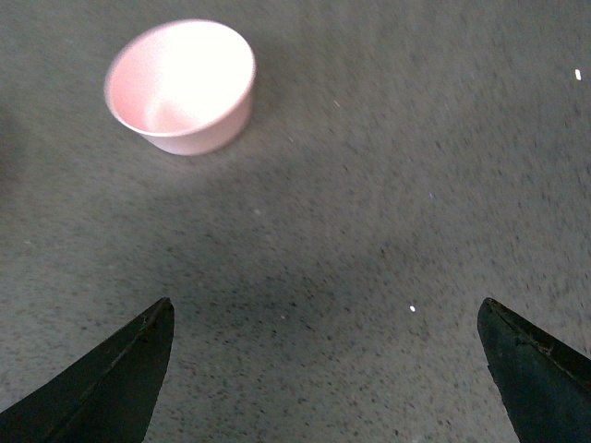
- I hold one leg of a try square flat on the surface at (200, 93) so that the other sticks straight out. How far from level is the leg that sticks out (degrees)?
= 89
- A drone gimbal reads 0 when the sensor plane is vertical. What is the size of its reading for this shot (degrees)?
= 64
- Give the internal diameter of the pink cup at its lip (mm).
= 116
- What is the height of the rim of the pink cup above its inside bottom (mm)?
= 42
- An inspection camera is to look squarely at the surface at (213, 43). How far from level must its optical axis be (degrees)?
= 23
